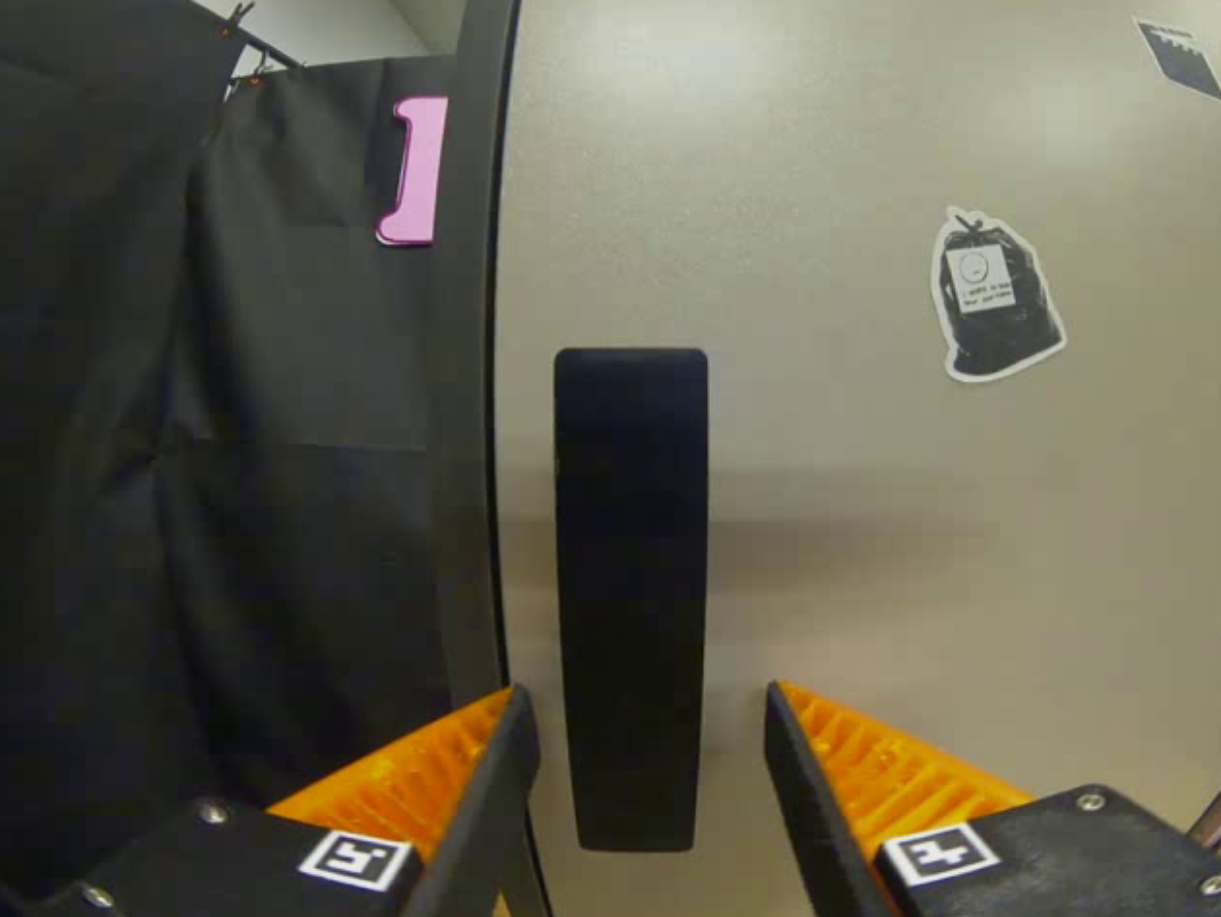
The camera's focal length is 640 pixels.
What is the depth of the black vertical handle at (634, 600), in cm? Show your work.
Physical size ~ 3.3 cm
Edges: (559, 600), (706, 600)
Apparent size = 706 - 559 = 147 px
Distance from the camera = focal length * physical size / apparent size = 640 * 3.3 / 147 = 14.4 cm
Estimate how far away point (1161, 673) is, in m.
0.154
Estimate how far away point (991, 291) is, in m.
0.149
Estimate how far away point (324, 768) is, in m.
0.709
